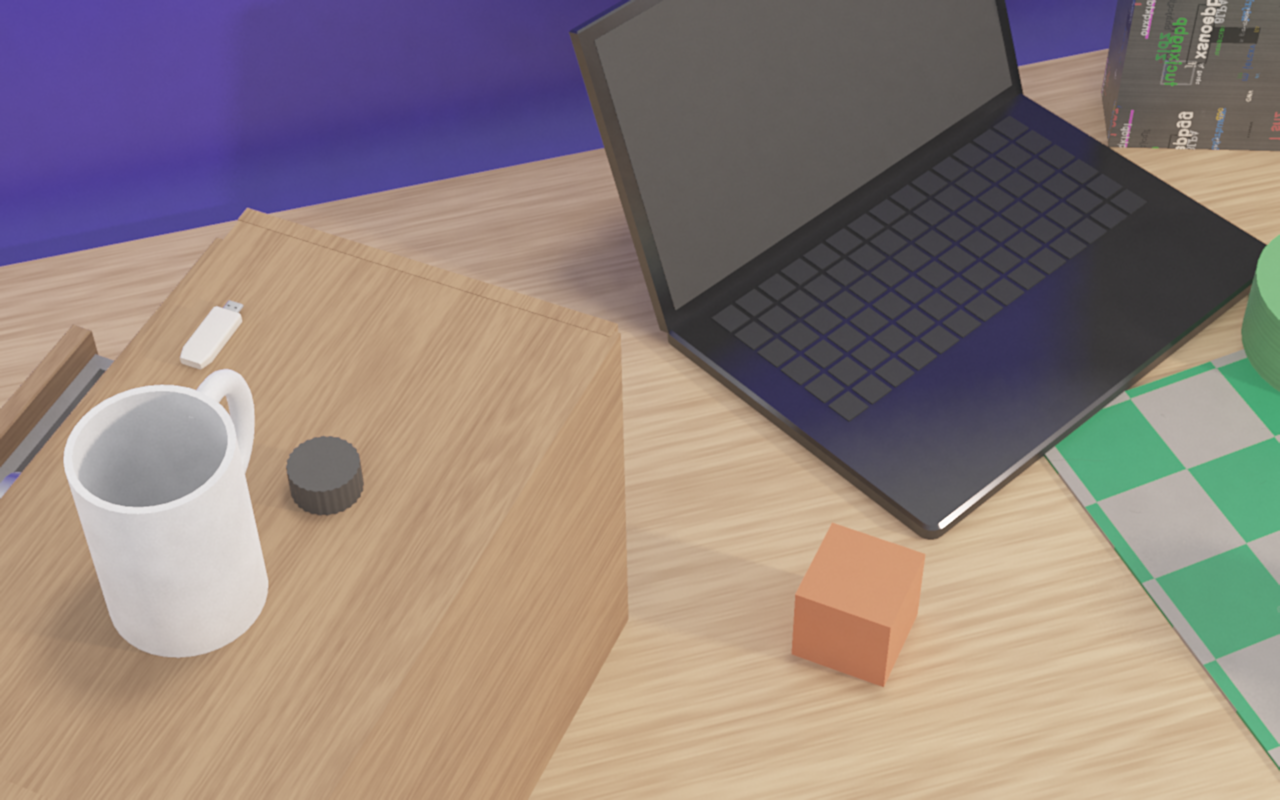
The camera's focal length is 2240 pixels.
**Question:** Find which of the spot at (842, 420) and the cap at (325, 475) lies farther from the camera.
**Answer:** The spot at (842, 420)

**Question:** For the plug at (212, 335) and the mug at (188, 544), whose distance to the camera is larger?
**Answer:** The plug

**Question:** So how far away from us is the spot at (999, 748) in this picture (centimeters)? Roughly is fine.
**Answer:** About 112 cm

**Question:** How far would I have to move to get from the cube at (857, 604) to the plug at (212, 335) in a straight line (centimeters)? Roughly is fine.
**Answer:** About 35 cm

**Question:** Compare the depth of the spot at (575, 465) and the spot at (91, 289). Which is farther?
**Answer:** The spot at (91, 289)

